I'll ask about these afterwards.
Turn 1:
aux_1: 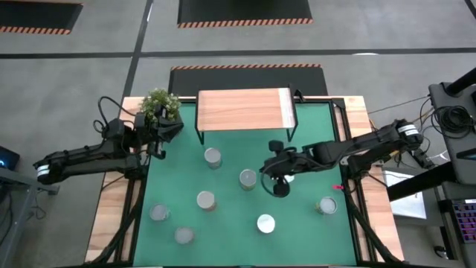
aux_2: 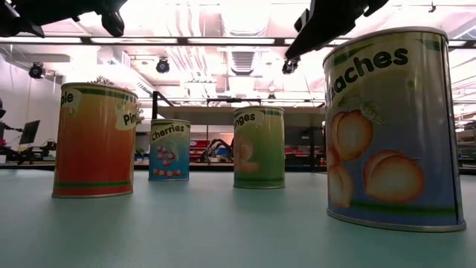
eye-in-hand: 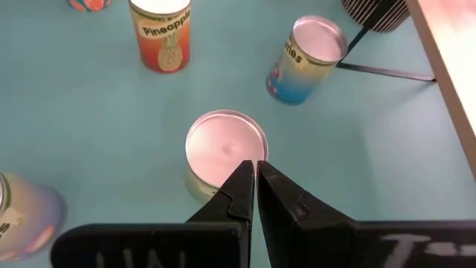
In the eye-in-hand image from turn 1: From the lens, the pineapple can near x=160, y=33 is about 0.263 meters away.
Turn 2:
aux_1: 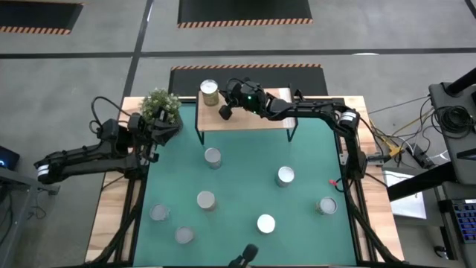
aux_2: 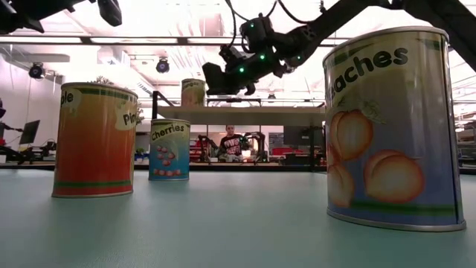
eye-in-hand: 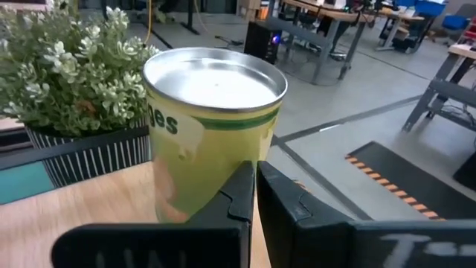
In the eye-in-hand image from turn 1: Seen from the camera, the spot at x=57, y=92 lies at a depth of 0.283 meters.
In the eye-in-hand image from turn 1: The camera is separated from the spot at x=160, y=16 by 0.243 meters.
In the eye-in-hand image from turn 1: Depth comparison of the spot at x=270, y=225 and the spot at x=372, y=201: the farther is the spot at x=372, y=201.
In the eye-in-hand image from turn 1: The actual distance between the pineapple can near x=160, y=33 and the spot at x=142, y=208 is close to 0.189 meters.
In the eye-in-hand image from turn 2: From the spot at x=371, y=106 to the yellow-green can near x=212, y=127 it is 3.012 meters.
